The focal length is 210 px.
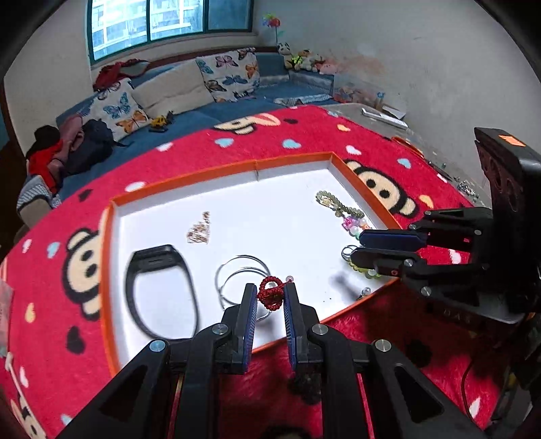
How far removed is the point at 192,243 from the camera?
0.196 m

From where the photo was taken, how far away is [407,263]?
120 mm

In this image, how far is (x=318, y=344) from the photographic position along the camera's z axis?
0.231 ft

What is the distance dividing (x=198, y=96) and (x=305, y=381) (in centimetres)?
176.5

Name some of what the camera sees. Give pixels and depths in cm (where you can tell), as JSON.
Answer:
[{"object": "red knotted cord", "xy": [271, 293]}, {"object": "orange tray", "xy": [190, 178], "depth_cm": 21.9}, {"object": "silver hoops", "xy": [242, 275]}]

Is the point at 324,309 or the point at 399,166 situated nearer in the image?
the point at 324,309

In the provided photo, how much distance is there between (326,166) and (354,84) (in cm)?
172.3

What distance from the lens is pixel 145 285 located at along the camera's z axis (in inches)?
6.43

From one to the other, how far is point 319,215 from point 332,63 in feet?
7.250

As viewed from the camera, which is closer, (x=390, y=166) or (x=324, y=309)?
(x=324, y=309)

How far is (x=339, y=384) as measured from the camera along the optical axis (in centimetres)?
4.7

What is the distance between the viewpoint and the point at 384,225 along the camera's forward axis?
8.68 inches

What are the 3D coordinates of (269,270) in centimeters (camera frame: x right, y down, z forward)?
(-0.2, 3.3, 18.8)

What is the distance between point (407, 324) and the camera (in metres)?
0.163

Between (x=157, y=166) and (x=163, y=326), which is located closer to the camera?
(x=163, y=326)

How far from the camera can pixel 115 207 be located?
19.1 cm

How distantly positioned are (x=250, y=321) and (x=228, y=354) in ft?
0.070

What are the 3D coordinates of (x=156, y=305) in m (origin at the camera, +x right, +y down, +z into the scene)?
(-0.101, 0.062, 0.155)
